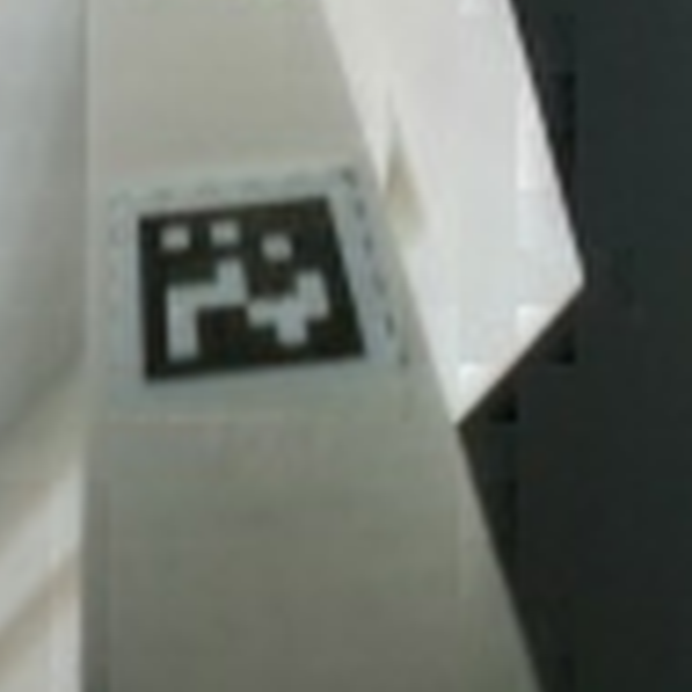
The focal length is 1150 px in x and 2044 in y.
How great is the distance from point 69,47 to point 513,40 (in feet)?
0.24

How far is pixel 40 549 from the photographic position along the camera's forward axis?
181 millimetres

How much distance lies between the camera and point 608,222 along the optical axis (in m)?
0.22

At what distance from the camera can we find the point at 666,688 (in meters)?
0.24

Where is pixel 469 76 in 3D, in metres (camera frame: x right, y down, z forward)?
(0.019, -0.023, 0.178)

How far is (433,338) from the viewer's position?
0.19 meters

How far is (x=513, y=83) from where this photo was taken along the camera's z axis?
0.18 meters

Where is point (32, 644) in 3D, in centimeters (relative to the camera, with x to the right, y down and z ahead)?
(-5.0, 2.7, 18.2)

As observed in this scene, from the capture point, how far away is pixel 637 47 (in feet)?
0.70

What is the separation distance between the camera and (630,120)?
0.709 feet

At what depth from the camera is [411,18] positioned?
174 millimetres

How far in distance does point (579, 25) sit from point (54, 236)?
9.6 centimetres

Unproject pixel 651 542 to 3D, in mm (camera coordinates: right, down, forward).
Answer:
(60, 22, 236)

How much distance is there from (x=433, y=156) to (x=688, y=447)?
0.264 feet

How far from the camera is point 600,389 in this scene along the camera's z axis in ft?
0.74
